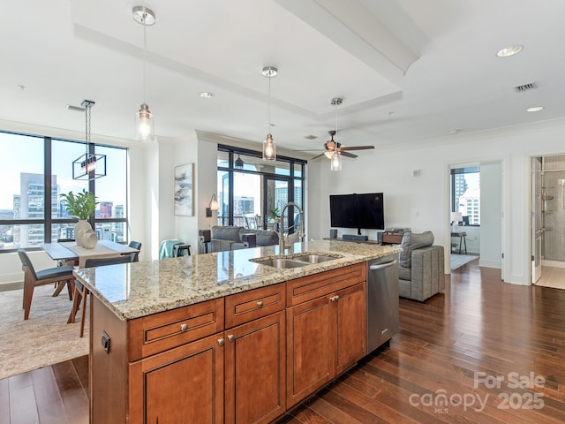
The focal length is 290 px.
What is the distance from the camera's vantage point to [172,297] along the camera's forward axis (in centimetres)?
131

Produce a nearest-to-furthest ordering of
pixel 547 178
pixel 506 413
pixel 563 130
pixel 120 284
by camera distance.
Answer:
pixel 120 284, pixel 506 413, pixel 563 130, pixel 547 178

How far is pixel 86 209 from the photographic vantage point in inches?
169

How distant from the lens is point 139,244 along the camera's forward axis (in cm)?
467

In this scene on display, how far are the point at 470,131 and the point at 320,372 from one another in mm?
5427

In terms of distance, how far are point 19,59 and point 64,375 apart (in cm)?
300

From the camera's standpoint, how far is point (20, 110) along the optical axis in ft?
14.8

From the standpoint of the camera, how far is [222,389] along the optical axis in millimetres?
1446

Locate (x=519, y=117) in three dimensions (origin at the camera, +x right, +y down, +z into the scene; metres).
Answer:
(3.77, -1.50, 4.69)

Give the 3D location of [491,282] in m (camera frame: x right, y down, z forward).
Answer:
(3.69, 1.24, 5.20)

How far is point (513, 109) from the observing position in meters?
4.31

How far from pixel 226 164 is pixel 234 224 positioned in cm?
134

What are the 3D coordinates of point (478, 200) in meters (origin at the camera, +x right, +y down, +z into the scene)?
(5.55, -0.34, 8.36)

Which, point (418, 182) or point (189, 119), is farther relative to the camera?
point (418, 182)

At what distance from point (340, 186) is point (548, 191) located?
14.8 feet

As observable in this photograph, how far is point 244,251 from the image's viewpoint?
8.68ft

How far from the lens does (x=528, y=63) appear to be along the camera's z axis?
293 centimetres

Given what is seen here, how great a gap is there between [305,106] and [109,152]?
5.00 m

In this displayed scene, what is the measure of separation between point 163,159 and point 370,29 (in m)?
5.15

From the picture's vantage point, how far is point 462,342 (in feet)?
9.37

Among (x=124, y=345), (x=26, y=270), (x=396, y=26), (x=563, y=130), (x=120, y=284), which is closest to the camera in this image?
(x=124, y=345)

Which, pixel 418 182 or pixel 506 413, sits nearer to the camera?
pixel 506 413

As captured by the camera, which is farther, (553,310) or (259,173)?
(259,173)
